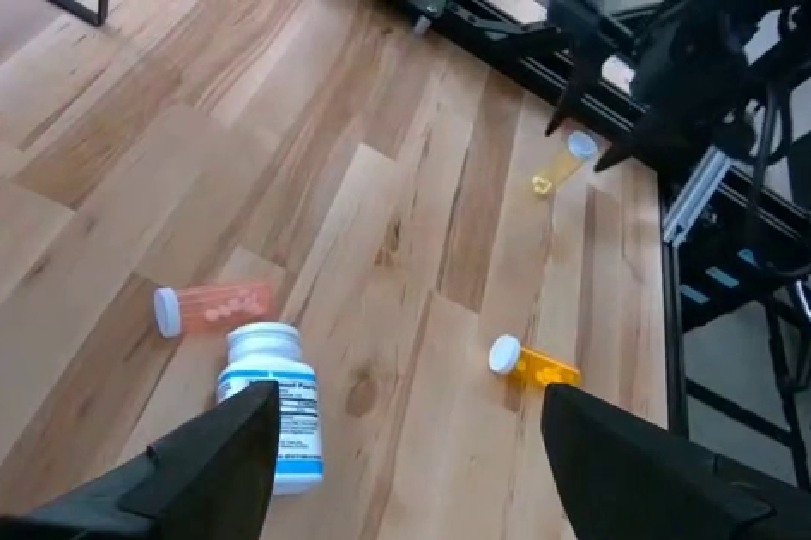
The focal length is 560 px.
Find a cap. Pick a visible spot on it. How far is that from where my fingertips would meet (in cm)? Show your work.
Where the fingertips would meet: pixel (423, 410), depth ≈ 11.0 cm
Cap: pixel (168, 314), depth ≈ 29.0 cm
Ahead = object depth - fingertip depth = 29.0 - 11.0 = 18.0 cm
Right of the fingertips ≈ -11.6 cm
Down from the fingertips ≈ -1.8 cm
Straight-line distance = sqrt(ahead^2 + right^2 + down^2) = sqrt(18.0^2 + (-11.6)^2 + (-1.8)^2) = 21.5 cm
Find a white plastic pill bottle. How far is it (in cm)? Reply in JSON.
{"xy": [263, 343], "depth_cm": 28.8}
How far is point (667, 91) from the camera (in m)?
0.39
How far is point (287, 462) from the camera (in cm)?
26.4
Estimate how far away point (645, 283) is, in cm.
51.3
